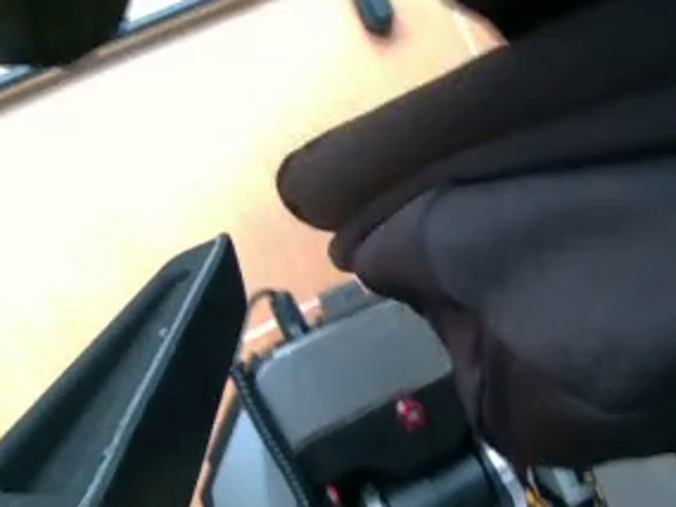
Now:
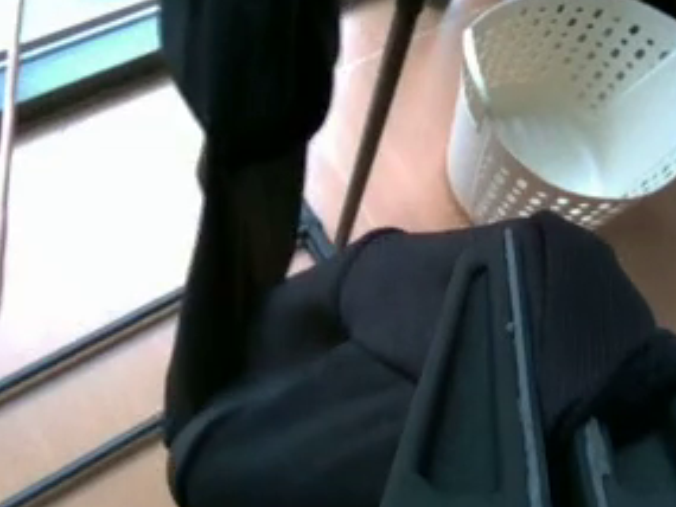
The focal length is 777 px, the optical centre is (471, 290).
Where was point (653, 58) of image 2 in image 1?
out of view
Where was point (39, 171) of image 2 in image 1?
out of view
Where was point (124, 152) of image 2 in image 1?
out of view
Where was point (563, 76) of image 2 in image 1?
out of view
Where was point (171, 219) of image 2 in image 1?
out of view
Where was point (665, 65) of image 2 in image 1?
out of view
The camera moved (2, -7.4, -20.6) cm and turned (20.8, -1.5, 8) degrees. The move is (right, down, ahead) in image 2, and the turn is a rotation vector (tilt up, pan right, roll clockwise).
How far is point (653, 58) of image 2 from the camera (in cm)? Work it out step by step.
Same point in image 1: out of view, so can't triangulate
Estimated depth: about 129.6 cm
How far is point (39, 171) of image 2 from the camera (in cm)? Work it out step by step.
Same point in image 1: out of view, so can't triangulate
Estimated depth: about 121.8 cm
